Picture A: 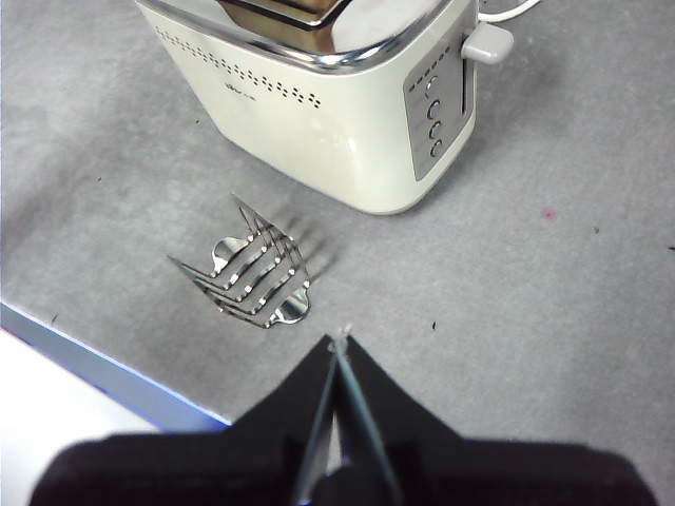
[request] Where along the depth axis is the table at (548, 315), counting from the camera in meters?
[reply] I'd estimate 0.355 metres.
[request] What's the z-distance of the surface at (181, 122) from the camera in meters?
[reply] The depth is 0.534 metres.
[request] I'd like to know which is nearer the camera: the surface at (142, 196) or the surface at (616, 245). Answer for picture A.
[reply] Pretty sure it's the surface at (616, 245).
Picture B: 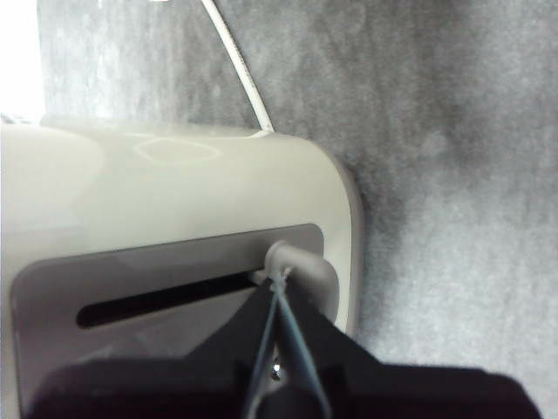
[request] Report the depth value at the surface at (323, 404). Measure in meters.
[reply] 0.071 metres.
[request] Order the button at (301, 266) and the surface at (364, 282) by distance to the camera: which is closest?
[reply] The button at (301, 266) is closer to the camera.
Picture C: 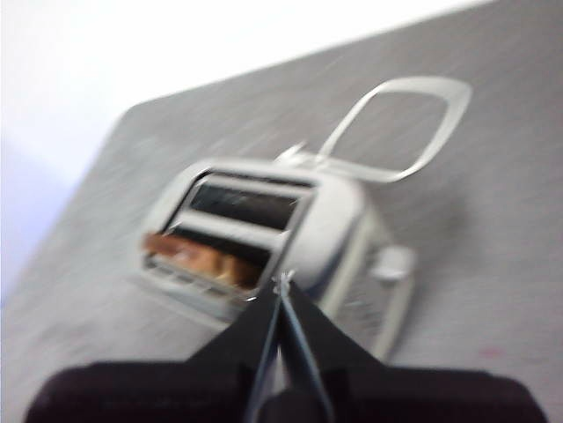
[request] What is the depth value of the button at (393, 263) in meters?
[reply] I'd estimate 0.325 metres.
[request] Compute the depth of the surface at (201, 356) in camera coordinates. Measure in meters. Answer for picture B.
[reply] It's 0.080 metres away.
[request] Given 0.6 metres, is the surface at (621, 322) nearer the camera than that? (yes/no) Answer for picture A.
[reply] Yes
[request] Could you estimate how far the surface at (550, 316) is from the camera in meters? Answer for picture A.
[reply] Roughly 0.354 metres from the viewpoint.
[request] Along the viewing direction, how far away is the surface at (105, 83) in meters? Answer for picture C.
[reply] Maybe 1.032 metres.
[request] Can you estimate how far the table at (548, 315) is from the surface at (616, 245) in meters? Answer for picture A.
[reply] That's roughly 0.079 metres.
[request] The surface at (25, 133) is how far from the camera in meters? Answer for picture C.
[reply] Close to 0.966 metres.
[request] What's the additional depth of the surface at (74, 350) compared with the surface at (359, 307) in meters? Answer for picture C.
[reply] Looks like 0.322 metres.
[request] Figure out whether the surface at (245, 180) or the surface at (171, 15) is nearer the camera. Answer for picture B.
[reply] The surface at (245, 180), it seems.
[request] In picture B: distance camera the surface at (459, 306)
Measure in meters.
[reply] 0.165 metres or so.
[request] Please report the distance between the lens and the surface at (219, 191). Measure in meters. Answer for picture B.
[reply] 0.140 metres.
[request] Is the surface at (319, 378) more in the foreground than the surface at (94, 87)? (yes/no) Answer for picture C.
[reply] Yes
